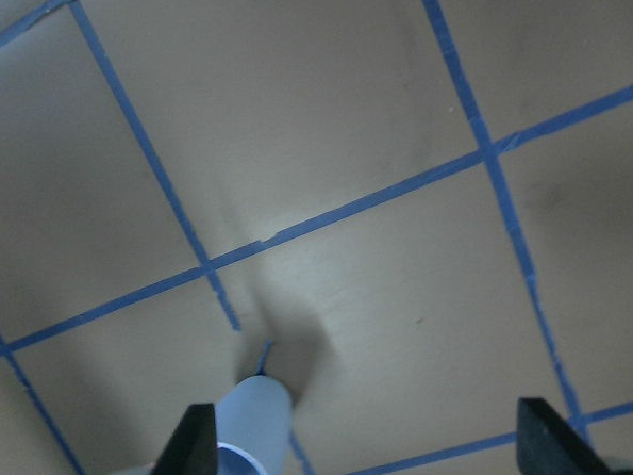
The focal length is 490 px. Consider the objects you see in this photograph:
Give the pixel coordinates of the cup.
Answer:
[250, 424]

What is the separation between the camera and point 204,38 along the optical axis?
365mm

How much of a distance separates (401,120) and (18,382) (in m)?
0.453

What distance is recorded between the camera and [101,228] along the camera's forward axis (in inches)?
16.95

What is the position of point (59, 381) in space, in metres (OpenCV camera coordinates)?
(-0.254, 0.142, 0.493)

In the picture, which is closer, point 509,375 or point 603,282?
point 603,282

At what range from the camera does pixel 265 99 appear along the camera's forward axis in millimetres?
372

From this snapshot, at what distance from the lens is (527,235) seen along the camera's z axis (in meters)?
0.368

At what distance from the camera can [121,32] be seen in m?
0.374

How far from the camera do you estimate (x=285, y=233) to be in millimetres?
403

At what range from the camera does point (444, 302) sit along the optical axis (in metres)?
0.396

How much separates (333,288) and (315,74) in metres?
0.170

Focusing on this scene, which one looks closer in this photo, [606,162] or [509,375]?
[606,162]

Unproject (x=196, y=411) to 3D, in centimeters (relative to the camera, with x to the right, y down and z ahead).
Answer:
(-3.3, 4.8, 13.9)

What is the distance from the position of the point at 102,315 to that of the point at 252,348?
0.143 meters

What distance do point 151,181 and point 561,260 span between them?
0.331m

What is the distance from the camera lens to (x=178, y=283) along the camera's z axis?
434mm

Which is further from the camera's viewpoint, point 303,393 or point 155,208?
point 303,393
